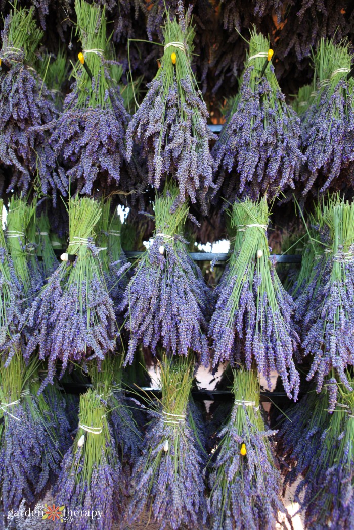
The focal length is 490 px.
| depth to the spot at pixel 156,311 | 103.3 cm. |
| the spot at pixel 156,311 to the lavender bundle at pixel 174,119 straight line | 41.4 cm. |
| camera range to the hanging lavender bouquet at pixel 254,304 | 99.6 cm. |
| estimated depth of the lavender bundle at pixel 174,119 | 105.5 cm. |
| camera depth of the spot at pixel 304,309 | 108.3 cm. |
